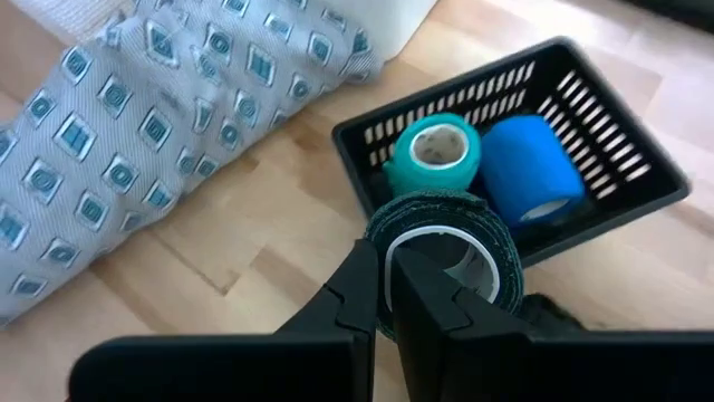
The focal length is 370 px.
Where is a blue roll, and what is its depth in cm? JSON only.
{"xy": [529, 172], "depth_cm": 20.2}
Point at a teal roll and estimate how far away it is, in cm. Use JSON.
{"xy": [435, 161], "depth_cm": 22.1}
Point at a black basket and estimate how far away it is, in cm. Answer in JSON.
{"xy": [543, 82], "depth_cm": 23.7}
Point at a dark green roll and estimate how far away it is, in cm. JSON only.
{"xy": [425, 208], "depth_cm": 11.2}
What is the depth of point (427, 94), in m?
0.218
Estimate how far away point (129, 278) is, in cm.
24.8
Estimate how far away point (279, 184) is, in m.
0.263
